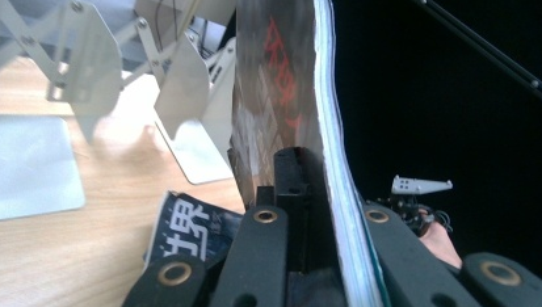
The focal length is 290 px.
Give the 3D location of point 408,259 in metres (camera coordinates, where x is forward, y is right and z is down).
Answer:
(0.057, 0.028, 0.022)

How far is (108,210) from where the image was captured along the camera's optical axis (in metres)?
0.32

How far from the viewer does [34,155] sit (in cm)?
30.8

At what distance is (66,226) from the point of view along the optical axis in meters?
0.28

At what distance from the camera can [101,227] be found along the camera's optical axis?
29.9 centimetres

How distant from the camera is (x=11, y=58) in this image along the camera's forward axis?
0.28m

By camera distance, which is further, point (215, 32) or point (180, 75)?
point (215, 32)

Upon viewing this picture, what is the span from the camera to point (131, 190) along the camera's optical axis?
0.35 m

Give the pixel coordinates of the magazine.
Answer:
(284, 96)

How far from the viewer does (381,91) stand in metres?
1.22

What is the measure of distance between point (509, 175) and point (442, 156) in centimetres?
21.2

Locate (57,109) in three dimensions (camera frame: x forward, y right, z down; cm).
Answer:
(36.5, -27.6, -5.7)

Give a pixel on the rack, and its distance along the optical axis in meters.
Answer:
(93, 57), 0.305 meters

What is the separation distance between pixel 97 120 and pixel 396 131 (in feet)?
3.75

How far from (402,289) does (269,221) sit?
0.03m

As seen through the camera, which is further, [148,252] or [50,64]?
[50,64]

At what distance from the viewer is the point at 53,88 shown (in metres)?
0.33

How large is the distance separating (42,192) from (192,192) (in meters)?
0.17

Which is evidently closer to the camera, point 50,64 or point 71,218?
point 71,218
